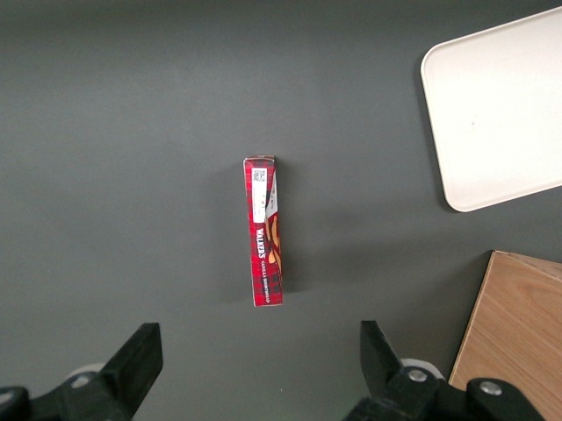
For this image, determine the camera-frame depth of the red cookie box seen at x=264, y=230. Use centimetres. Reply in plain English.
Seen from the camera, the red cookie box seen at x=264, y=230 lies at a depth of 46.1 cm.
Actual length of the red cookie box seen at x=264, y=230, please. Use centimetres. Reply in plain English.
The maximum extent of the red cookie box seen at x=264, y=230 is roughly 21.2 cm.
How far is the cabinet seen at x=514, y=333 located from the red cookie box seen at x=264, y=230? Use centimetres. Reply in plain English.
Measured in 3D, the distance from the cabinet seen at x=514, y=333 to the red cookie box seen at x=264, y=230 is 39.5 cm.
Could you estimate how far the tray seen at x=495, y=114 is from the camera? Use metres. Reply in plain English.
Measured from the camera, the tray seen at x=495, y=114 is 0.535 m away.
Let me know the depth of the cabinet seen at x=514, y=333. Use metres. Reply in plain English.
The camera sees the cabinet seen at x=514, y=333 at a depth of 0.495 m.
